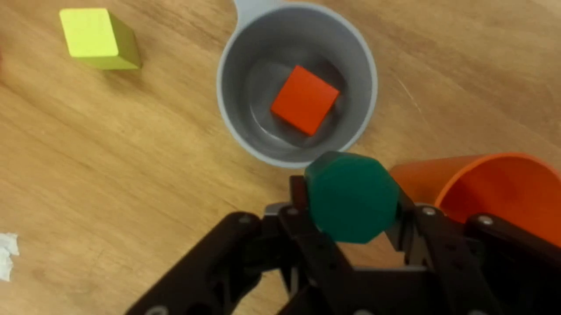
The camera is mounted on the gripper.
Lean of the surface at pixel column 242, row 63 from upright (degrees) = 8
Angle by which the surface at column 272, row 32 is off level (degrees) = 81
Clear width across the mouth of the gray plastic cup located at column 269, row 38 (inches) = 3.2
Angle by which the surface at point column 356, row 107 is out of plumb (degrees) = 6
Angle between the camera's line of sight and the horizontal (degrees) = 86
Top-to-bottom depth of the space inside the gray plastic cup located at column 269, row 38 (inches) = 2.2
